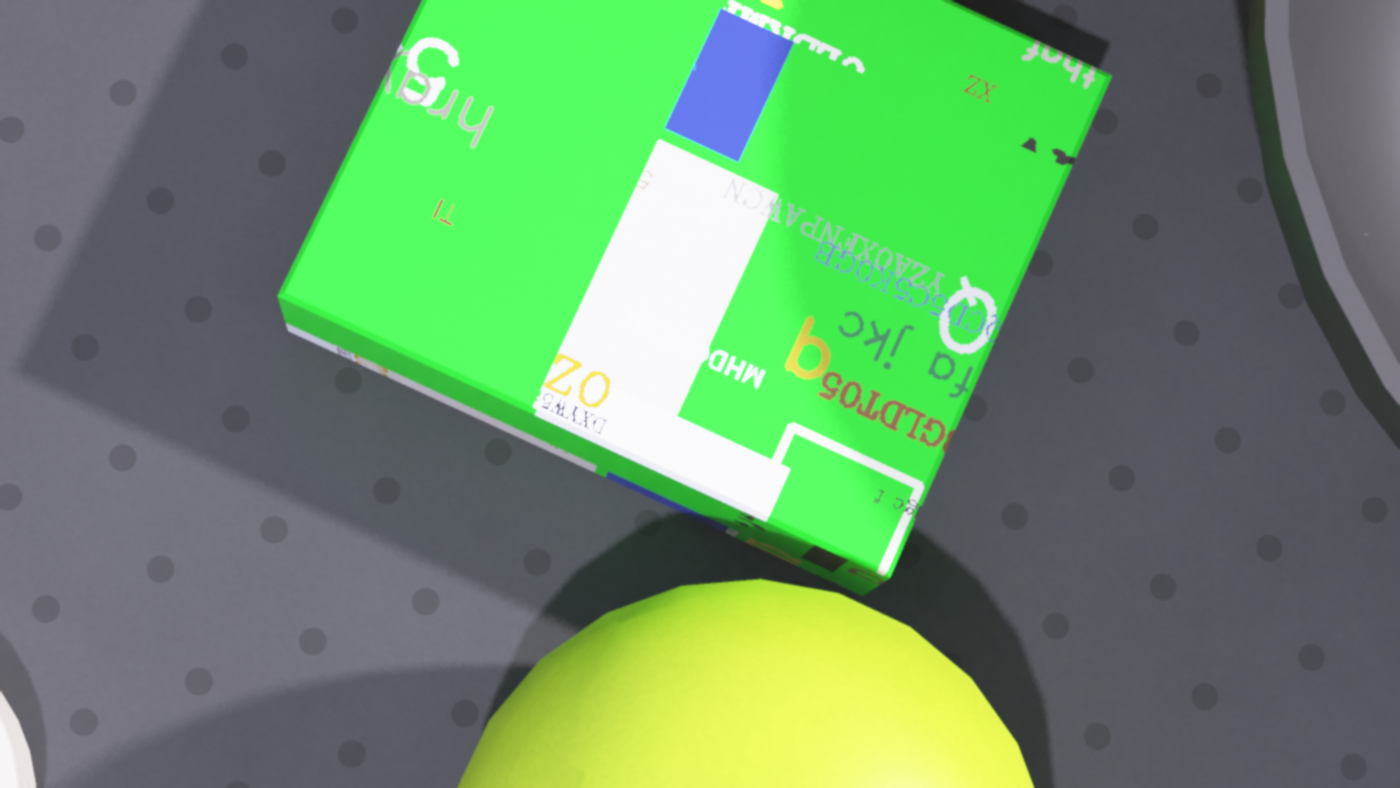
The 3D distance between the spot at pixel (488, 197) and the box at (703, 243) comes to 30 mm.
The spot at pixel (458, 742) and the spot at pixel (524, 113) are 91 mm apart.
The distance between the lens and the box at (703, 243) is 427 mm.
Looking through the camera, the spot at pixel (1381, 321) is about 437 mm away.
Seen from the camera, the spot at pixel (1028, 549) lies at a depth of 454 mm.
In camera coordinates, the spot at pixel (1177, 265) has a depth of 462 mm.
